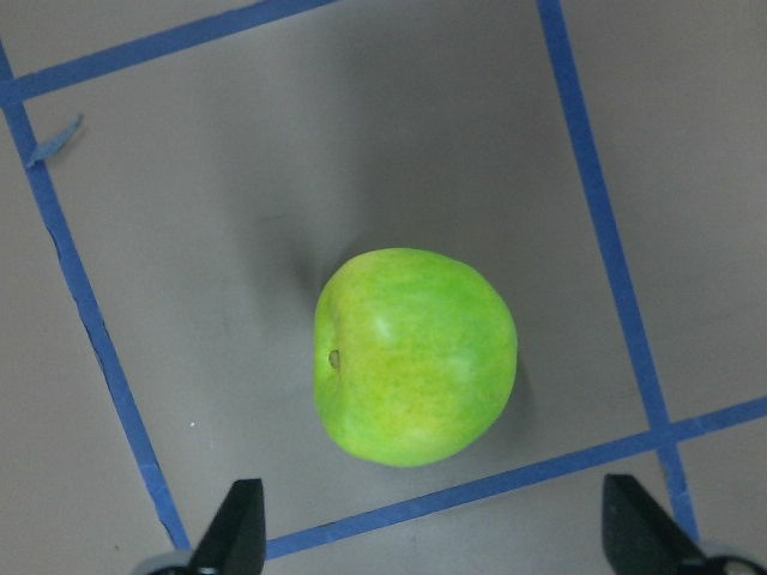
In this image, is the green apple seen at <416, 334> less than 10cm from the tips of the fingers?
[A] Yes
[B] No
[A] Yes
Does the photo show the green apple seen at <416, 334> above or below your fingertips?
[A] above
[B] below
[A] above
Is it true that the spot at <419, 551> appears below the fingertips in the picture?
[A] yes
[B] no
[A] yes
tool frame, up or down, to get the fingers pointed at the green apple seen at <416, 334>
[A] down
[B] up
[B] up
